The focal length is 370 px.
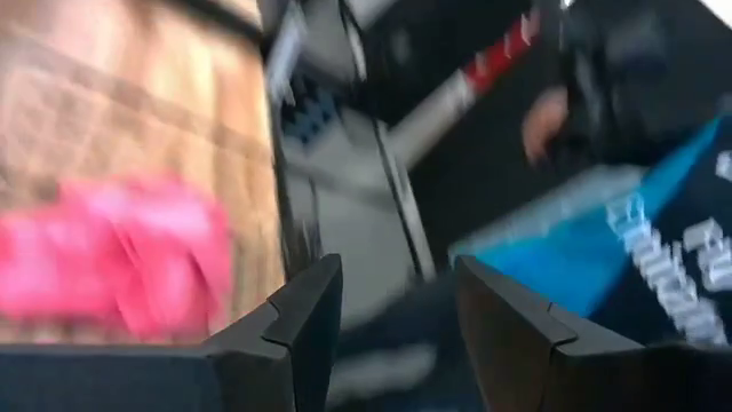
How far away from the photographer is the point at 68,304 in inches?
11.55

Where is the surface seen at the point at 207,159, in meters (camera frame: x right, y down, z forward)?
(-0.224, -0.069, 0.515)

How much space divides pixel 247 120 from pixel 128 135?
201 millimetres

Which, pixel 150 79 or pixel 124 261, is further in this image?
pixel 150 79

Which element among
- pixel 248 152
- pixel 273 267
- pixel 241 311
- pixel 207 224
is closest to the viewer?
pixel 207 224

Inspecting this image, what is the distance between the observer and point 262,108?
0.666m

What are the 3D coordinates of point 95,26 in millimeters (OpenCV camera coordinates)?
(-372, -249, 500)

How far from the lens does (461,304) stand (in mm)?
98

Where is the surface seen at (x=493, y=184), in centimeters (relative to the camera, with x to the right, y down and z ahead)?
(68.6, -13.3, 202.8)

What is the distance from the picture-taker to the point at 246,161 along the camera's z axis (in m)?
0.566

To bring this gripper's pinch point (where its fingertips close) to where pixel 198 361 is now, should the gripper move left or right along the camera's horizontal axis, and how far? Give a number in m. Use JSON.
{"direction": "left", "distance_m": 0.026}

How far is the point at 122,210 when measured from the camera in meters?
0.321

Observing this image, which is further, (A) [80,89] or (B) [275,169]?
(B) [275,169]

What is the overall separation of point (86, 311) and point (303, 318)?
323 mm

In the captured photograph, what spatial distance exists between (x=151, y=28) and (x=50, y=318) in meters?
0.472

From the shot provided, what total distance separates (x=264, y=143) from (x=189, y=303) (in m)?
0.368

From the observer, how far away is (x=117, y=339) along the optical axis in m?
0.326

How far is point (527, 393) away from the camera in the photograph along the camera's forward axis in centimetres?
6.7

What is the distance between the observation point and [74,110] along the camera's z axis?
1.372 ft

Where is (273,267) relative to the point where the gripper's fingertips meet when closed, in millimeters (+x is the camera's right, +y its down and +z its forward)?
(-137, 59, 390)

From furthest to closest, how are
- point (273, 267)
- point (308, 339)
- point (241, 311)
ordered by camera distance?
1. point (273, 267)
2. point (241, 311)
3. point (308, 339)

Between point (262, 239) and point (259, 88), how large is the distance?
0.326 m

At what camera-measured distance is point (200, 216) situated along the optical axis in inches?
13.27

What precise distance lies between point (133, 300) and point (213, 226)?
8.6cm

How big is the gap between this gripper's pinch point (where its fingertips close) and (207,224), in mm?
272

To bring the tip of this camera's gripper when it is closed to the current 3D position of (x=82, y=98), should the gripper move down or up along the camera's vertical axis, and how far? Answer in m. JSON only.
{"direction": "up", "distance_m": 0.149}
